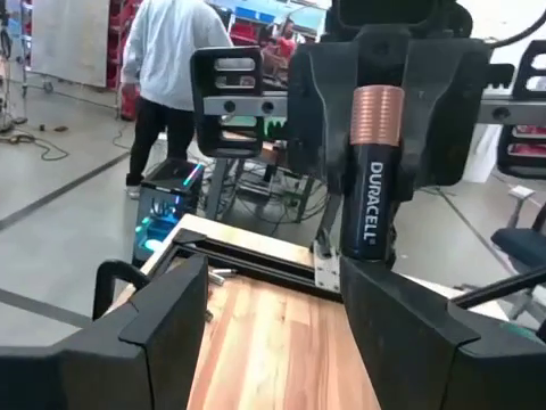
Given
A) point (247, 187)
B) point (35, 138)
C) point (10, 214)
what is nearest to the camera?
point (10, 214)

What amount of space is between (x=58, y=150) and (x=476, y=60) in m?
3.666

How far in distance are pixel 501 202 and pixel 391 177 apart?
5836 mm

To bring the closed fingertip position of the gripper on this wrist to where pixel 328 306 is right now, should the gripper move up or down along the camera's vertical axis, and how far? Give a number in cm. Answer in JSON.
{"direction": "down", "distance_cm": 17.4}

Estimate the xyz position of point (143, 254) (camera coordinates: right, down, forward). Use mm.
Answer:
(-716, 274, 1989)

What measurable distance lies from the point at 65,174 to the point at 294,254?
8.613ft

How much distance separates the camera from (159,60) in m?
2.004

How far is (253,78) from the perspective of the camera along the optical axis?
189 mm

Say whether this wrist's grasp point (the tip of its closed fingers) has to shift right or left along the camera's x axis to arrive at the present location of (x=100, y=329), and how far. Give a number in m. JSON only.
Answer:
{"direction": "left", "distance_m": 0.031}

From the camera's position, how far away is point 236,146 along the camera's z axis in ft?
0.685

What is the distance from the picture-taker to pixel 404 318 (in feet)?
0.247

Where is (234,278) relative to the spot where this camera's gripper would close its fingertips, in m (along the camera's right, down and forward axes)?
(-0.078, 0.123, 0.604)

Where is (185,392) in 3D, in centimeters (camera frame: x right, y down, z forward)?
(-1.9, 4.1, 8.0)

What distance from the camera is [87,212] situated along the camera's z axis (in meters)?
2.392

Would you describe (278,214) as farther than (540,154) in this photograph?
Yes

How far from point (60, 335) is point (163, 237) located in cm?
68.6

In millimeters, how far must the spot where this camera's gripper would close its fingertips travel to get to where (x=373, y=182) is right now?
38

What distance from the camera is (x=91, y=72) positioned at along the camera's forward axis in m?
4.403

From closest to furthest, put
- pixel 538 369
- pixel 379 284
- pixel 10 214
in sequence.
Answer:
pixel 538 369, pixel 379 284, pixel 10 214

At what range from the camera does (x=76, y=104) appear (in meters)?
4.559

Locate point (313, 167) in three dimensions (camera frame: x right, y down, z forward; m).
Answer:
(0.018, -0.016, 0.167)

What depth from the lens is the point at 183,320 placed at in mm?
75

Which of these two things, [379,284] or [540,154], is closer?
[379,284]

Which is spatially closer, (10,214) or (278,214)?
(10,214)

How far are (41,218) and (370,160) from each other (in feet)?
8.405

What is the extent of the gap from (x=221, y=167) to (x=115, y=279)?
1172mm

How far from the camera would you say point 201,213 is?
1.993 m
